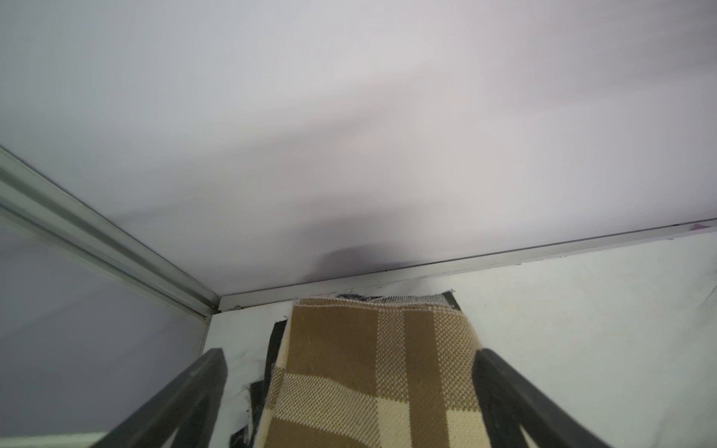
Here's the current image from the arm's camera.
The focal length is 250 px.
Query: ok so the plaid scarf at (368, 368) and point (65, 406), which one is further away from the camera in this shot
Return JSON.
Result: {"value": "point (65, 406)"}
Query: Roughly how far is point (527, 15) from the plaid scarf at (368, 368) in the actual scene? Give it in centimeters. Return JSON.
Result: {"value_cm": 25.2}
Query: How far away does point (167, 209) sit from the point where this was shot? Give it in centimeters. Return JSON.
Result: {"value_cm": 27.1}
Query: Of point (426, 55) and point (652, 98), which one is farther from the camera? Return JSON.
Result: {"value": "point (652, 98)"}
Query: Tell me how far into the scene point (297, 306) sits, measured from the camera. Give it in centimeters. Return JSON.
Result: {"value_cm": 25.2}
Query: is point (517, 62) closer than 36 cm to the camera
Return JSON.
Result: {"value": true}
